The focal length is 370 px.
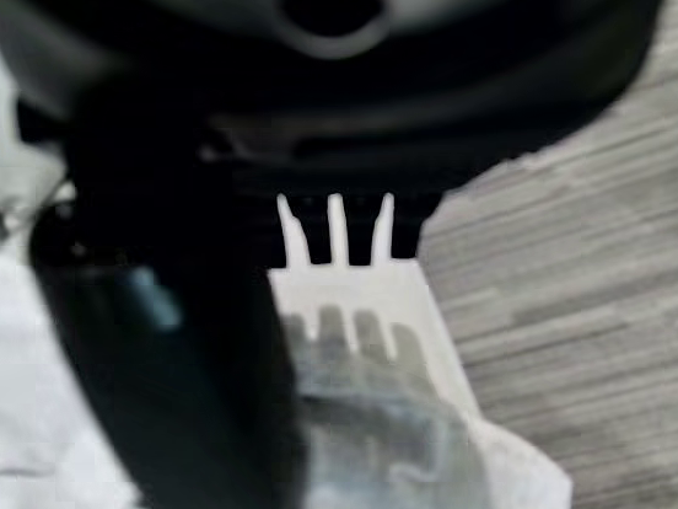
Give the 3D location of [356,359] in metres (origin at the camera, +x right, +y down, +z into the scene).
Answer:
(0.007, 0.040, 0.138)

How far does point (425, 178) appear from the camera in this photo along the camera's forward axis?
0.239 feet

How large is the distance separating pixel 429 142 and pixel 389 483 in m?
0.116

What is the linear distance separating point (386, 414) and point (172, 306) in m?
0.092

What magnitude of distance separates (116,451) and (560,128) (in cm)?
10.8

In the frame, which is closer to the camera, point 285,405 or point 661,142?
point 285,405

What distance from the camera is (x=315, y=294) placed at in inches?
9.34

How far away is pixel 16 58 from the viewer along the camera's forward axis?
57 millimetres

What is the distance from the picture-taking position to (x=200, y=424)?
0.247ft

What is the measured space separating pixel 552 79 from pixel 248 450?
0.090m

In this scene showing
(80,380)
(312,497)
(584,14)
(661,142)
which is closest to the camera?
(584,14)

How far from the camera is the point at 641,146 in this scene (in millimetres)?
757

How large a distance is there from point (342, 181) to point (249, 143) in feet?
0.062

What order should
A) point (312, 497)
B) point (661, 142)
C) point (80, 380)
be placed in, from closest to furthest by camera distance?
1. point (80, 380)
2. point (312, 497)
3. point (661, 142)

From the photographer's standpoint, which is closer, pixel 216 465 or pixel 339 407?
pixel 216 465

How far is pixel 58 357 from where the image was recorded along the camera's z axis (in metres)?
0.198

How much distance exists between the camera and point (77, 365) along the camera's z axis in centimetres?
7.1

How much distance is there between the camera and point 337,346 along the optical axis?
0.162m

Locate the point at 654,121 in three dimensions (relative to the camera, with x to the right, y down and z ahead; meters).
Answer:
(0.653, -0.276, 0.769)

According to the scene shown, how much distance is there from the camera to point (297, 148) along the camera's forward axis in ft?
0.206

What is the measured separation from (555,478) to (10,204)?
0.646m

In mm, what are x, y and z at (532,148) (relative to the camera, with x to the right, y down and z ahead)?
(34, -19, 67)

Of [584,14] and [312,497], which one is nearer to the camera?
[584,14]
